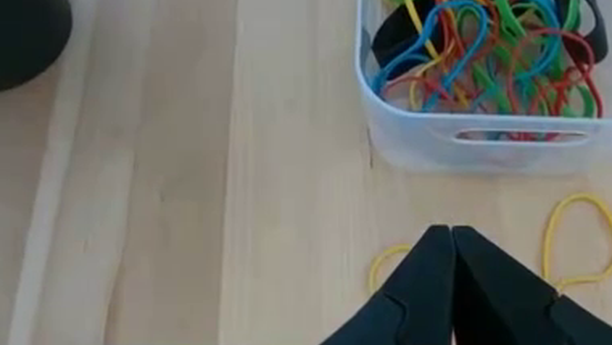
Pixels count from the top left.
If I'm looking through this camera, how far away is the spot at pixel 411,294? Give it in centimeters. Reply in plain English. From the viewpoint of this photo, the spot at pixel 411,294 is 7.3 cm away.
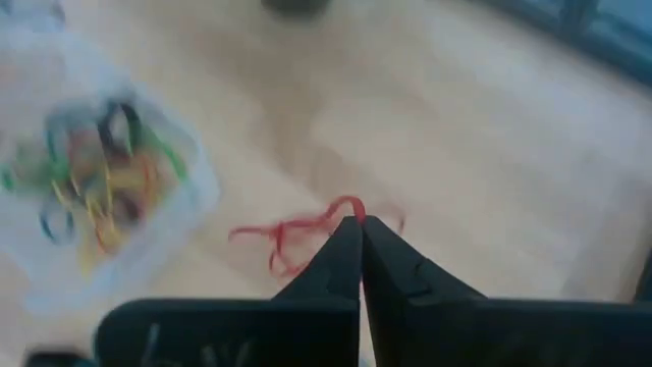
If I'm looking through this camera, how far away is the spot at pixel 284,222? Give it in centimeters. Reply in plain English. From the viewpoint of this photo, the spot at pixel 284,222 is 28.8 cm away.
